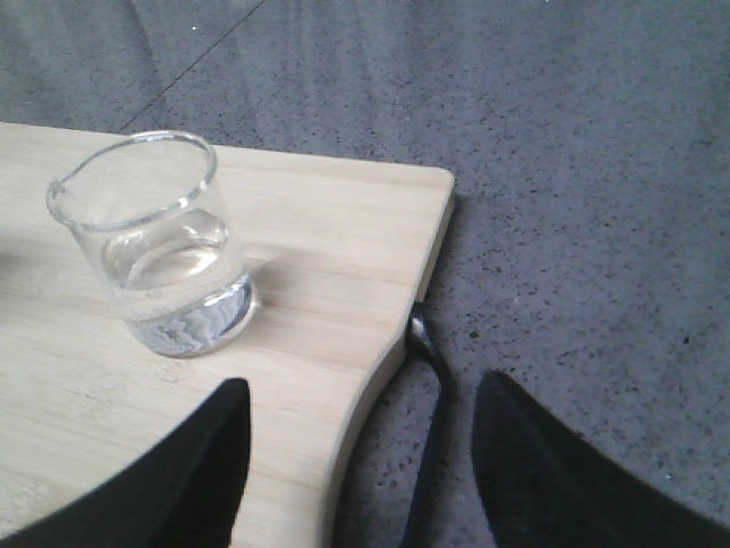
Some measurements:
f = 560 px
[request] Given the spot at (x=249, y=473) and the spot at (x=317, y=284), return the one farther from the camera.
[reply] the spot at (x=317, y=284)
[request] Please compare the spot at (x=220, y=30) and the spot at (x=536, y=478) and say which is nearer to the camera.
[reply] the spot at (x=536, y=478)
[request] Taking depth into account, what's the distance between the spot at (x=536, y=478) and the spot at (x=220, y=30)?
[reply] 46 centimetres
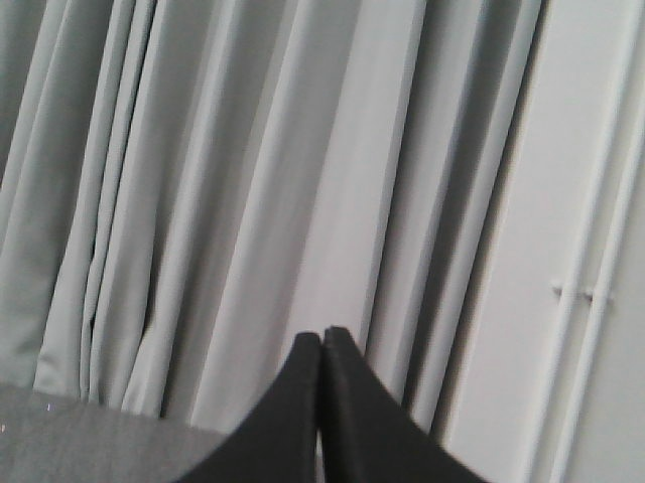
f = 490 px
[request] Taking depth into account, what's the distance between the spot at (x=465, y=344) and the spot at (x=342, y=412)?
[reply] 74 centimetres
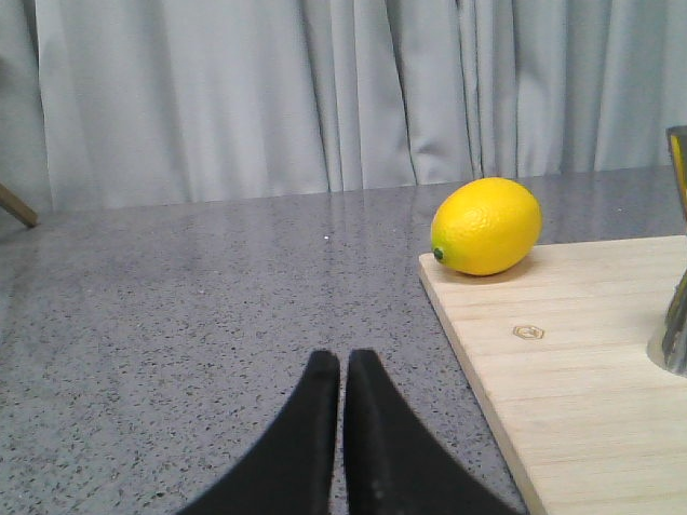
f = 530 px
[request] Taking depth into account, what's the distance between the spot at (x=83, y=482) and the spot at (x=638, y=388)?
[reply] 26 centimetres
